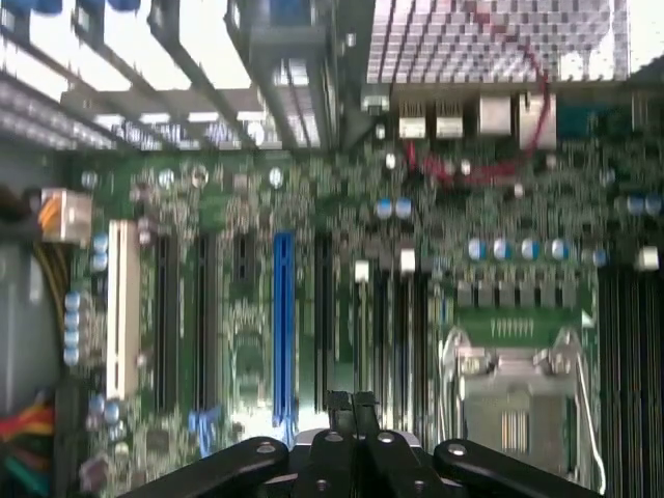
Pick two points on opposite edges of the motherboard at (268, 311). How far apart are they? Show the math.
Real span ≈ 27.3 cm
Opposite edges: (67, 314), (597, 307)
Apparent span = sqrt((597 - 67)^2 + (314 - 307)^2) = 530 px
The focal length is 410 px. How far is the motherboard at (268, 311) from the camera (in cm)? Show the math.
Distance from the camera = focal length * real span / apparent span = 410 * 27.3 / 530 = 21.1 cm
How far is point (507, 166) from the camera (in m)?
0.211
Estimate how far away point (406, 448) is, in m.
0.095
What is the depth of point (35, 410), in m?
0.185
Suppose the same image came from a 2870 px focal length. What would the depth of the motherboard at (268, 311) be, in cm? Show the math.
Distance from the camera = focal length * real span / apparent span = 2870 * 27.3 / 530 = 147.8 cm
